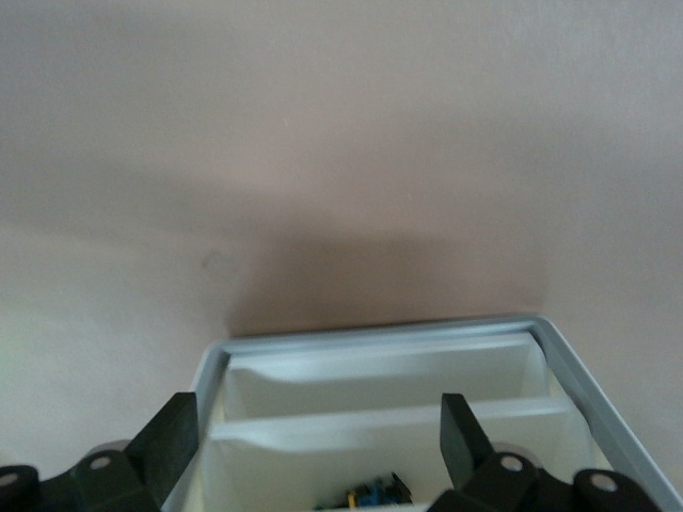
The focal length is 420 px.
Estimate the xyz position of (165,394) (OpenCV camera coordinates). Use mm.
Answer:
(-171, 128, 393)

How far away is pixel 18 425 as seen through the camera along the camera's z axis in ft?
1.364

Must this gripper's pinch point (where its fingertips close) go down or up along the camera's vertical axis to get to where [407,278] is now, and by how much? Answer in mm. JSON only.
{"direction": "up", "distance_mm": 48}

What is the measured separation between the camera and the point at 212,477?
0.275 metres

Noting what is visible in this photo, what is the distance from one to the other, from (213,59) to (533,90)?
19.3cm

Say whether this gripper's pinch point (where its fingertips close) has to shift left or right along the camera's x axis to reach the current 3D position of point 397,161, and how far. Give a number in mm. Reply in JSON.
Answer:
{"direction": "right", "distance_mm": 45}

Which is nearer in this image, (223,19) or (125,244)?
(223,19)

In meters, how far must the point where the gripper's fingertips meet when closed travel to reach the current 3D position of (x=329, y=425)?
0.127

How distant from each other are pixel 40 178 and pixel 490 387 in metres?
0.379

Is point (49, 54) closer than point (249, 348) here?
Yes

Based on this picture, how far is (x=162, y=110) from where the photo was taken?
0.846 feet

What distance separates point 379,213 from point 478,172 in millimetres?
73

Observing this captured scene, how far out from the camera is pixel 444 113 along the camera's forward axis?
0.259 meters

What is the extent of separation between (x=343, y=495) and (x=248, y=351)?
137mm

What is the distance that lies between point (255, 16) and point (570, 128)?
0.672 ft

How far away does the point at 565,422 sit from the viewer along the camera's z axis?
27.8 centimetres

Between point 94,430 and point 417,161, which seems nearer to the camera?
point 417,161

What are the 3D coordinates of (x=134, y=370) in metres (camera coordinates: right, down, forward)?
(-0.192, 0.101, 0.377)

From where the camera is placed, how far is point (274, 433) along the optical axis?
28.1 cm

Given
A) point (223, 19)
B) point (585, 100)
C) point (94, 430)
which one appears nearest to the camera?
point (223, 19)

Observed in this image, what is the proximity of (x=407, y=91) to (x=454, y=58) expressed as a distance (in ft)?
0.106

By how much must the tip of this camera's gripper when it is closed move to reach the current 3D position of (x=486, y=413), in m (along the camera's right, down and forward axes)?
(0.105, 0.041, 0.113)

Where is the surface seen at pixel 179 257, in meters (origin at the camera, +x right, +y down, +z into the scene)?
(-0.126, -0.002, 0.314)

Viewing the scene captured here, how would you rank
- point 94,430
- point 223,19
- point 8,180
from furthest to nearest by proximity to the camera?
point 94,430 > point 8,180 > point 223,19

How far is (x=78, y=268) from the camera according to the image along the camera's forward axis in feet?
1.047

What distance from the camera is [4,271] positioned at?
320 millimetres

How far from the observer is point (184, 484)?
248mm
